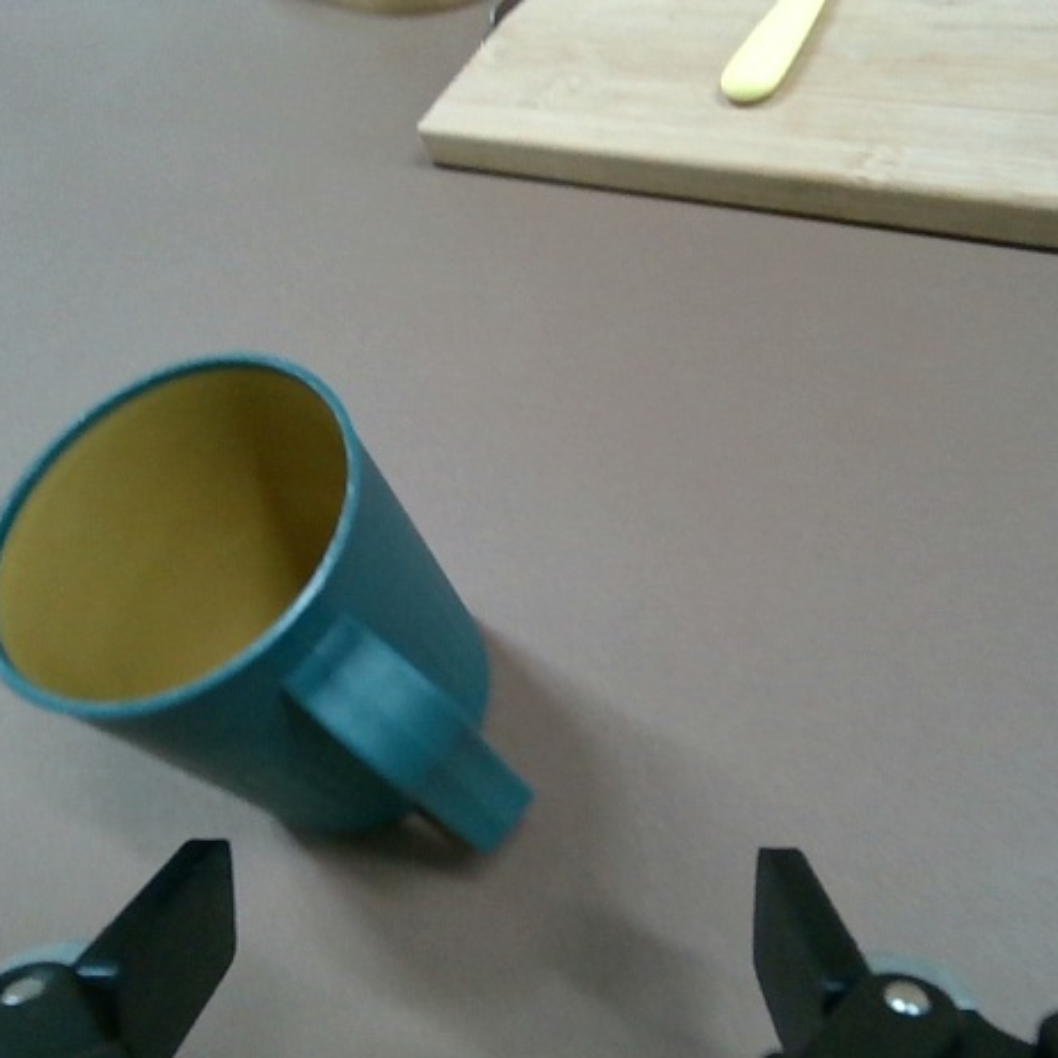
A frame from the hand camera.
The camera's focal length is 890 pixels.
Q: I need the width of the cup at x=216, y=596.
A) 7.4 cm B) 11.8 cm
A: A
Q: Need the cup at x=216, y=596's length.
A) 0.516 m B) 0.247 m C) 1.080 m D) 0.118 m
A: D
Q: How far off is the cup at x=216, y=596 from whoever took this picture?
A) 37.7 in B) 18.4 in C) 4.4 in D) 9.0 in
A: D
